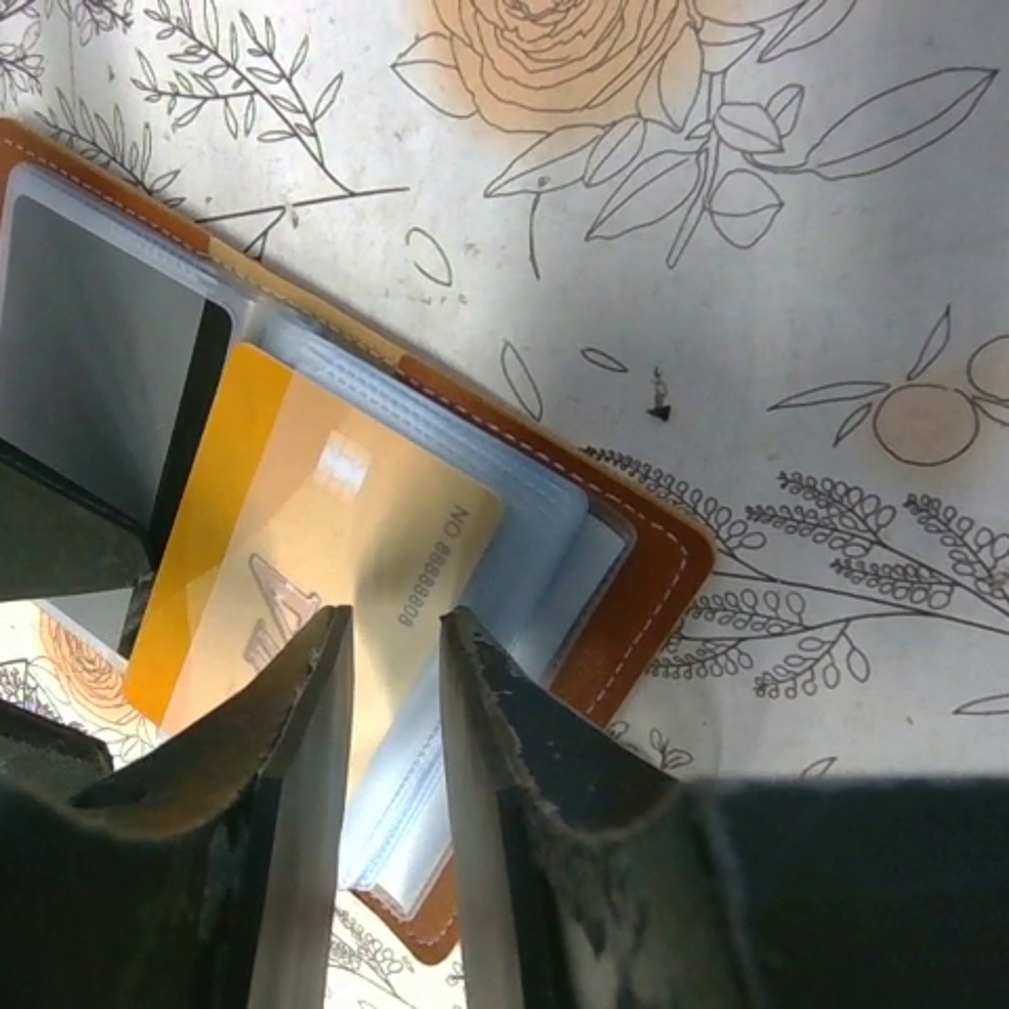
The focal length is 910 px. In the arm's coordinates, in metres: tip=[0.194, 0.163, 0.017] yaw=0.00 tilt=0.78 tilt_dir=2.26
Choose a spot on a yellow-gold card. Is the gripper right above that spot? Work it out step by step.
Yellow-gold card: pixel (326, 516)
Spot straight below the gripper: (405, 619)
Gap right in the picture ≈ -0.015 m
Gap up in the picture ≈ 0.016 m
Picture right, in the arm's axes = (cos(yaw), sin(yaw)) = (cos(0.00), sin(0.00)) = (1.000, 0.000)
Picture up, in the arm's axes = (-sin(yaw), cos(yaw)) = (0.000, 1.000)
Move = gap right × picture right + gap up × picture up = -0.015 × (1.000, 0.000) + 0.016 × (0.000, 1.000) = (-0.015, 0.016) m
New position = tip + move = (0.194, 0.163) + (-0.015, 0.016) = (0.179, 0.179) m
Distance to move = √((-0.015)² + 0.016²) = 0.022 m
Lined up (within 0.02 m)? 0.022 ≥ 0.02, so no
